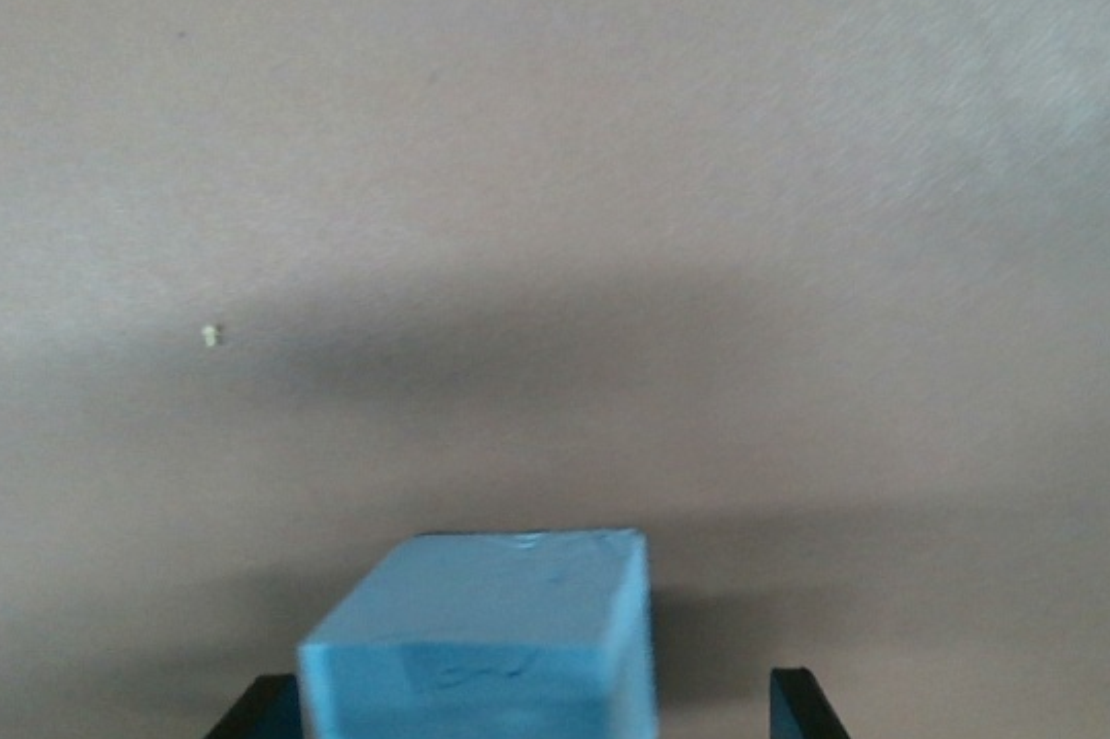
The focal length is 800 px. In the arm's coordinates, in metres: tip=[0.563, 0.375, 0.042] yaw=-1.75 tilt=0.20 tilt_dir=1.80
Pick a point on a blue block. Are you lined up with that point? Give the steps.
Blue block: pixel (478, 715)
Spot straight below the gripper: (537, 688)
Error right in the image ≈ -0.004 m
Error up in the image ≈ 0.010 m (as if seen from straight overhead; perspective puts the point's pixel below the landing spot)
Image right, in the arm's axes = (cos(yaw), sin(yaw)) = (cos(-1.75), sin(-1.75)) = (-0.178, -0.984)
Image up, in the arm's axes = (-sin(yaw), cos(yaw)) = (0.984, -0.178)
Move = error right * image right + error up * image up = -0.004 * (-0.178, -0.984) + 0.010 * (0.984, -0.178) = (0.011, 0.002) m
Target = tip + move = (0.563, 0.375) + (0.011, 0.002) = (0.574, 0.377) m
Length of the move = sqrt(0.011^2 + 0.002^2) = 0.011 m
Lined up (within 0.02 m)? 0.011 < 0.02, so yes
